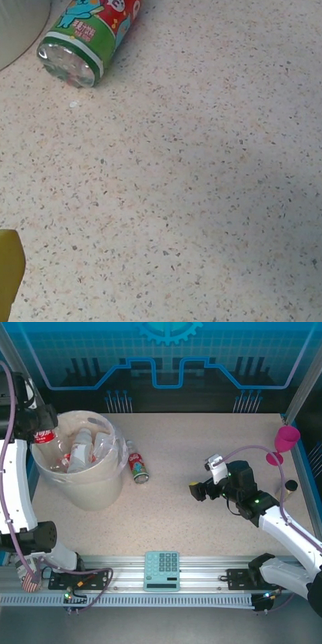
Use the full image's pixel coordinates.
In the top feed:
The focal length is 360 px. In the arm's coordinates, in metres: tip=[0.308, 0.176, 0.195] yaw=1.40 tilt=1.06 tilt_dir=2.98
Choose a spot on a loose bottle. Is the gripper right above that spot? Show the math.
Loose bottle: at (96, 17)
Where the gripper would land: (205, 316)
Gap right in the picture ≈ -0.095 m
Gap up in the picture ≈ 0.237 m
Picture right, in the arm's axes = (cos(yaw), sin(yaw)) = (cos(1.40), sin(1.40)) = (0.170, 0.985)
Picture up, in the arm's axes = (-sin(yaw), cos(yaw)) = (-0.985, 0.170)
Move = gap right * picture right + gap up * picture up = -0.095 * (0.170, 0.985) + 0.237 * (-0.985, 0.170) = (-0.250, -0.053) m
Goal = tip + move = (0.308, 0.176) + (-0.250, -0.053) = (0.058, 0.123) m
Length of the move = sqrt((-0.250)^2 + (-0.053)^2) = 0.256 m
Lined up (within 0.02 m)? 0.256 >= 0.02, so no
